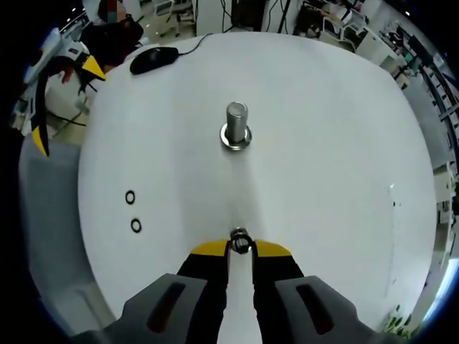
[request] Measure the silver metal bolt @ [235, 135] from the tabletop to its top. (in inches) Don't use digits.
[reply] three inches
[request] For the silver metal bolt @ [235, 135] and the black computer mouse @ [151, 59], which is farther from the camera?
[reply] the black computer mouse
